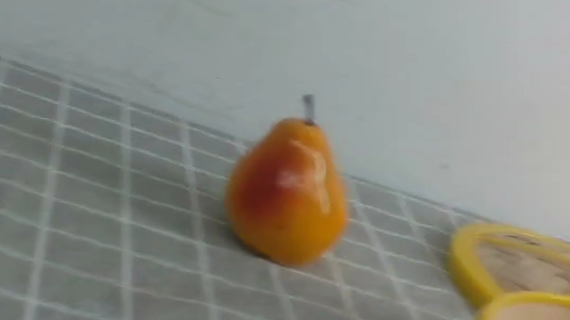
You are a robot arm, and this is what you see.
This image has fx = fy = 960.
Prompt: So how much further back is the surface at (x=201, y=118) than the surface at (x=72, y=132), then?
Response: It's 10 centimetres deeper.

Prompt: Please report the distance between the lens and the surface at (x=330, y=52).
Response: It's roughly 71 centimetres from the lens.

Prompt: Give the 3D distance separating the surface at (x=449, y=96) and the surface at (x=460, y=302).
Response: I get 18 centimetres.

